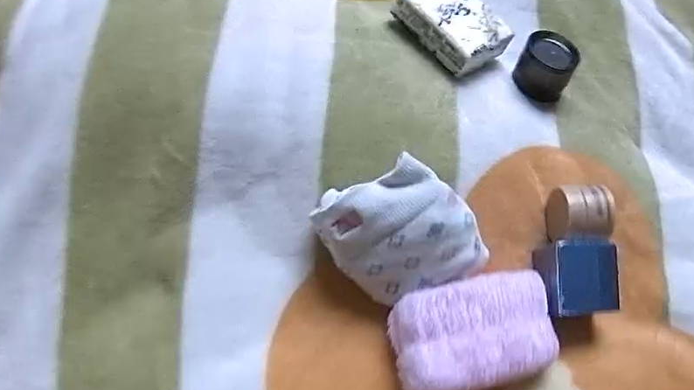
A curtain drawn across the picture starting from the left side would cover which first, the wooden cap at (579, 212) or the white printed pack?
the white printed pack
After a quarter turn clockwise, is the white printed pack below or above the wooden cap at (579, 212)?
above
Which has less clearance from the photo's bottom edge, the wooden cap at (579, 212) or the white printed pack?
the wooden cap
